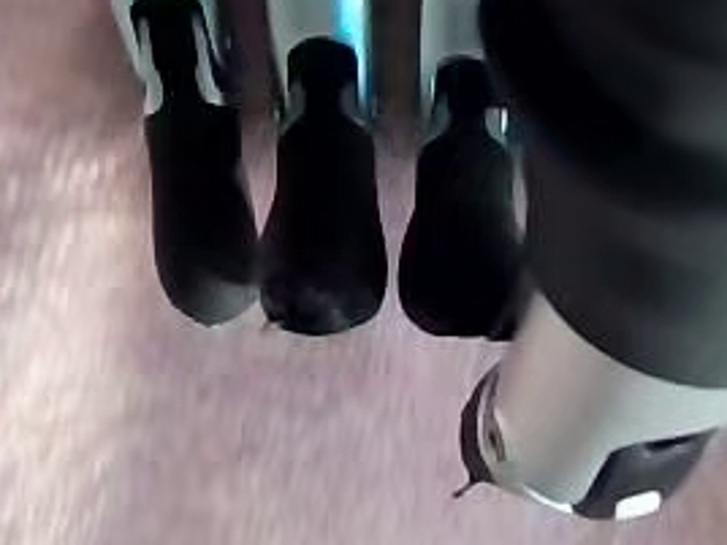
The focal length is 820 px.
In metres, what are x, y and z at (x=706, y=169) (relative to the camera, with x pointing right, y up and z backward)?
(0.021, 0.006, -0.049)

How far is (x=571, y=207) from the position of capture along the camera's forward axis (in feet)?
0.189

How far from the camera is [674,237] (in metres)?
0.054

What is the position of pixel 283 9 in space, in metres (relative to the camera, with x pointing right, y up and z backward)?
(-0.012, 0.041, -0.125)

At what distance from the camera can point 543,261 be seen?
0.069 metres

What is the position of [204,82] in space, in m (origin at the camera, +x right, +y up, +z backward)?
(-0.025, 0.030, -0.130)

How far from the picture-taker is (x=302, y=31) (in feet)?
0.397

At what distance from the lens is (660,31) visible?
0.143 feet

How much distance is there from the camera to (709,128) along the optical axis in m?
0.047

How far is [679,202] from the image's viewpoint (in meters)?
0.051

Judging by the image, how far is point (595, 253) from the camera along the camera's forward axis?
0.200 ft

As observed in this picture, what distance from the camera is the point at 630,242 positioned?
57 mm
